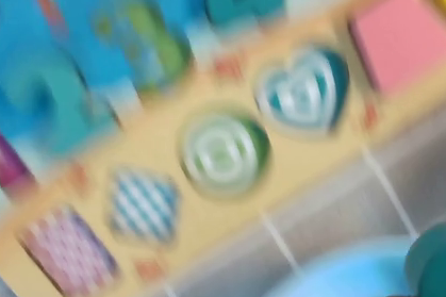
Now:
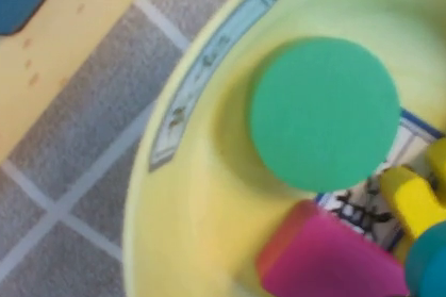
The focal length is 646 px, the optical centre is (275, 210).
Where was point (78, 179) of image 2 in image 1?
out of view
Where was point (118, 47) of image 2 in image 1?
out of view
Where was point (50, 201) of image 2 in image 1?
out of view
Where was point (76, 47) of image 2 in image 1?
out of view
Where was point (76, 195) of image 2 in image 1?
out of view
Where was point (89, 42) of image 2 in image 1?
out of view
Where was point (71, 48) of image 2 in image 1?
out of view
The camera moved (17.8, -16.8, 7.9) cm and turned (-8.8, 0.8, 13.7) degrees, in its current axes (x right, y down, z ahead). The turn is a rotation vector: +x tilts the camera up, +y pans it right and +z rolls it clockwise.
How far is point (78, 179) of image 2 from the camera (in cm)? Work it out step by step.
Match in image 1: out of view, so can't triangulate
Estimated depth ≈ 15.1 cm
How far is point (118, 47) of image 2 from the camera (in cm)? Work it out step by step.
Match in image 1: out of view, so can't triangulate
Estimated depth ≈ 14.4 cm
